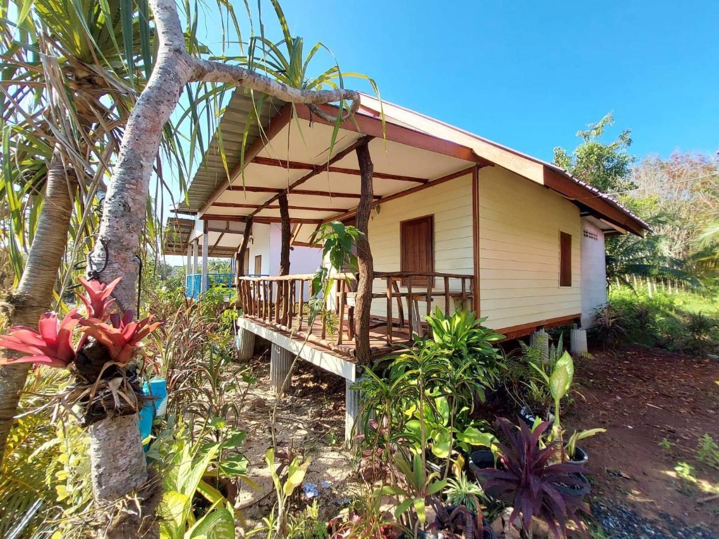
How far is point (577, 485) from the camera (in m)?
2.312
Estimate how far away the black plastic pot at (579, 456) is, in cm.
283.8
